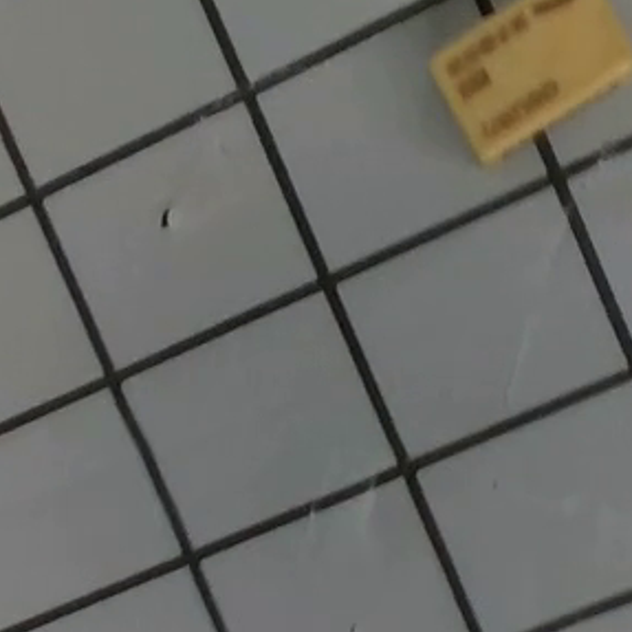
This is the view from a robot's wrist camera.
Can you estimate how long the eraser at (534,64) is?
close to 0.036 meters
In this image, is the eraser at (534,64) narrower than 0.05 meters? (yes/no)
Yes.
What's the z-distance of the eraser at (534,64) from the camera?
Around 0.265 meters.
